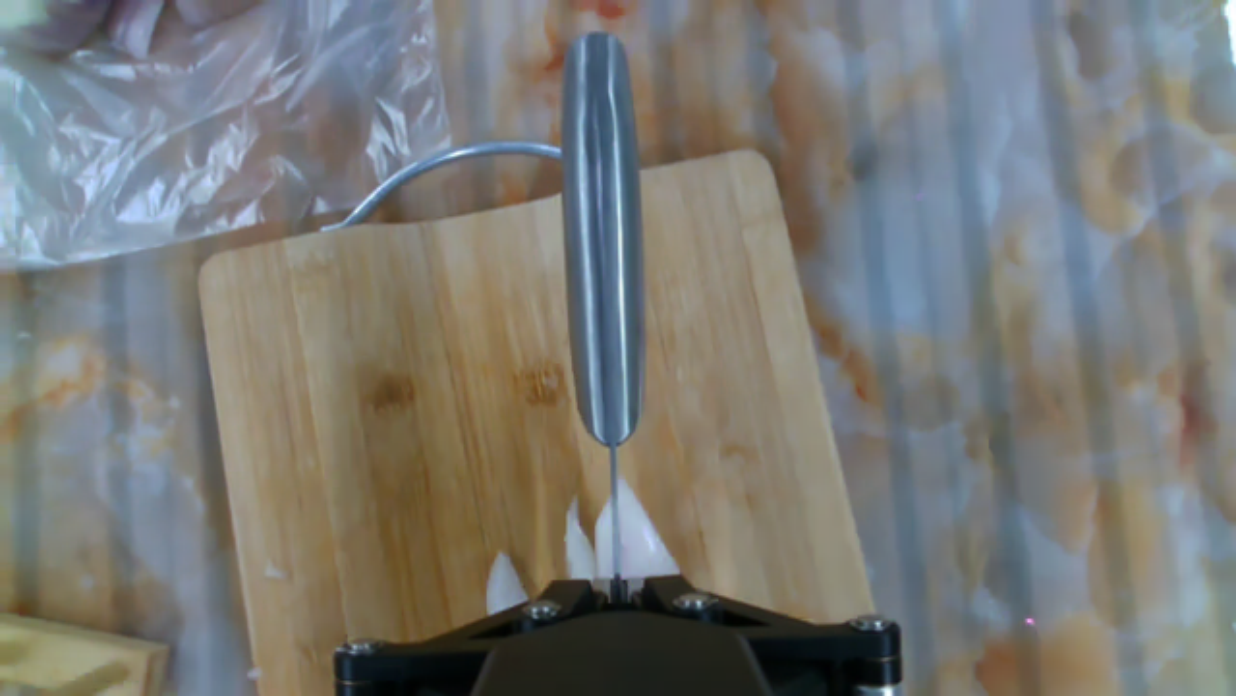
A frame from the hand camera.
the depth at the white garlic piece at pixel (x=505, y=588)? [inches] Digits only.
13.1
